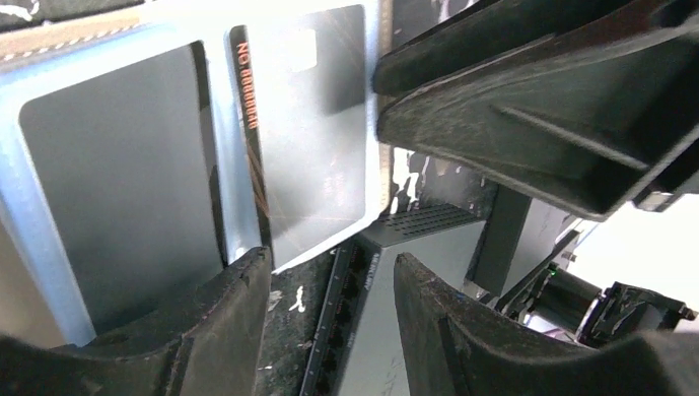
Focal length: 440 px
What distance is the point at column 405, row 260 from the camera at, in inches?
About 5.2 in.
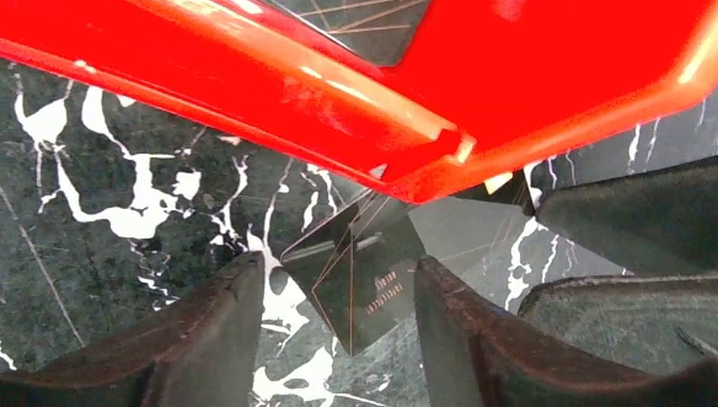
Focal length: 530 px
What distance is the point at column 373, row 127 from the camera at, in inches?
About 4.0 in.
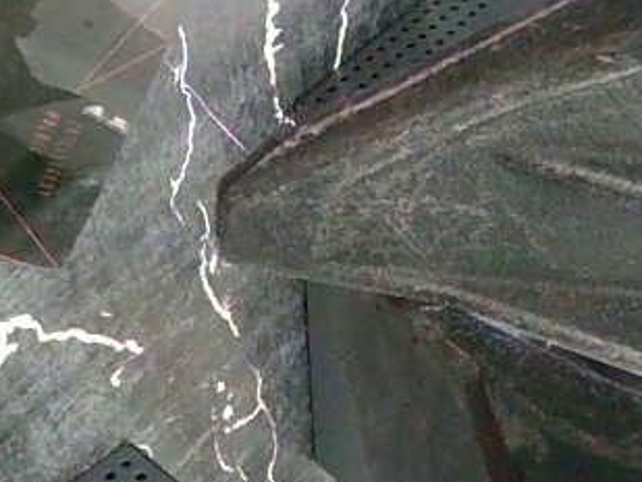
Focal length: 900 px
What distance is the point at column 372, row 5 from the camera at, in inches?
About 8.6 in.
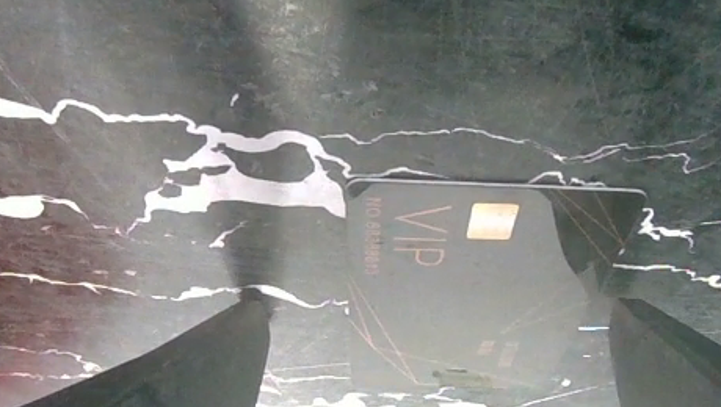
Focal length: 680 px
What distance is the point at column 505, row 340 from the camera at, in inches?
About 6.4 in.
